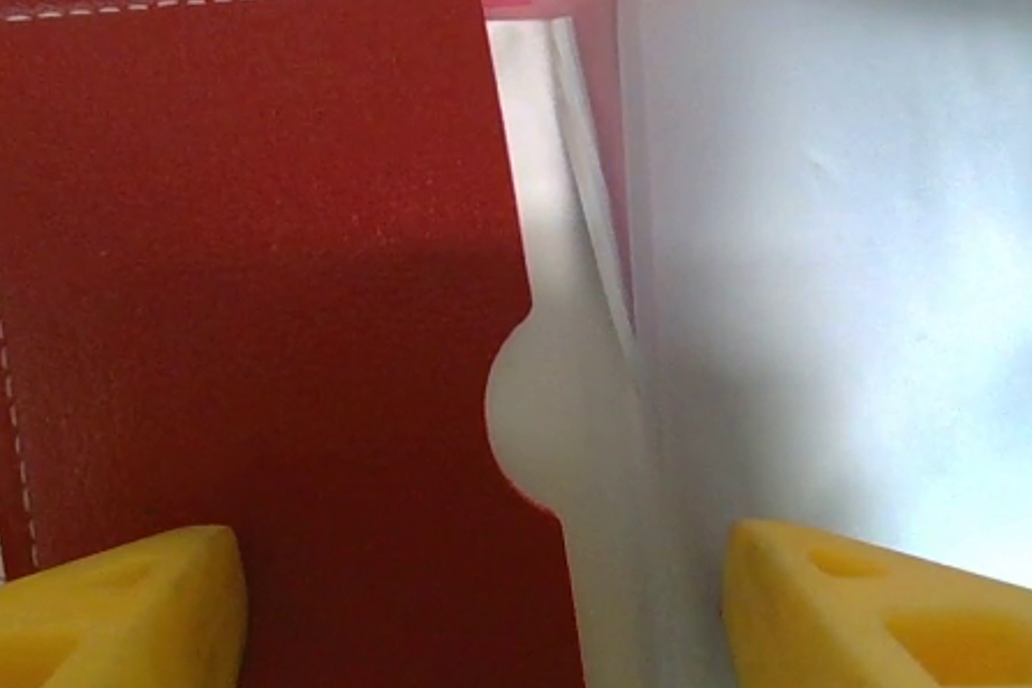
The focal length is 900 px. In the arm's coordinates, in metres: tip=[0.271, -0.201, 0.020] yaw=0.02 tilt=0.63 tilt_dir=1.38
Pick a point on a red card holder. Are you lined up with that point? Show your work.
Red card holder: pixel (237, 209)
Going straight down, the gripper lands at: (482, 559)
Error right in the picture ≈ -0.026 m
Error up in the picture ≈ 0.037 m
Picture right, in the arm's axes = (cos(yaw), sin(yaw)) = (cos(0.02), sin(0.02)) = (1.000, 0.020)
Picture up, in the arm's axes = (-sin(yaw), cos(yaw)) = (-0.020, 1.000)
Move = error right × picture right + error up × picture up = -0.026 × (1.000, 0.020) + 0.037 × (-0.020, 1.000) = (-0.027, 0.036) m
Goal = tip + move = (0.271, -0.201) + (-0.027, 0.036) = (0.244, -0.165) m
Distance to move = √((-0.027)² + 0.036²) = 0.045 m
Lined up (within 0.02 m)? 0.045 ≥ 0.02, so no
